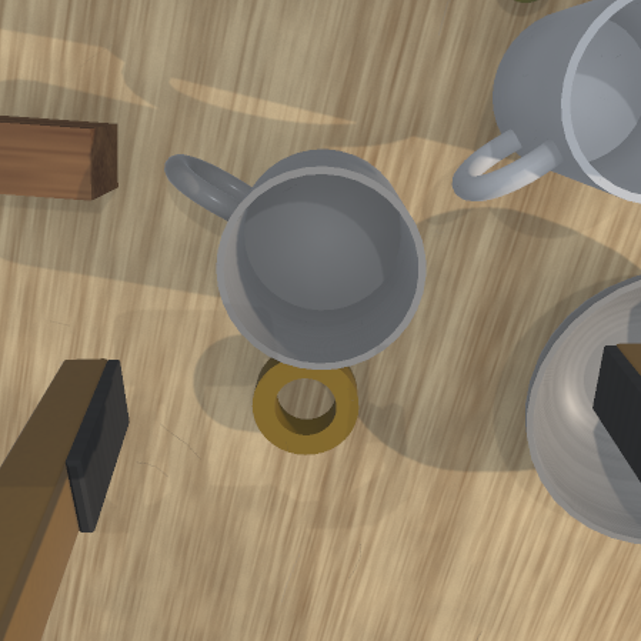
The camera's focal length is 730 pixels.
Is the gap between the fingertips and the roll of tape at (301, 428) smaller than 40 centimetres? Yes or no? yes
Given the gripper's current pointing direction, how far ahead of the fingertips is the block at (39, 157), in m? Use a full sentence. The gripper's remaining advance to be level with the block at (39, 157) is 0.22 metres.
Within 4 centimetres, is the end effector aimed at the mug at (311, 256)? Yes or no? no
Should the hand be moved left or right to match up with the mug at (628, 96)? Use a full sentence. To reach the mug at (628, 96), the hand has to go right.
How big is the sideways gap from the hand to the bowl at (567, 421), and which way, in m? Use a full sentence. The TCP must translate sideways to align with the bowl at (567, 421), by 0.13 metres right.
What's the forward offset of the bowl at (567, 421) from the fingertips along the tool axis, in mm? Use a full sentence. Projected onto the approach axis, the distance from the fingertips to the bowl at (567, 421) comes to 214 millimetres.
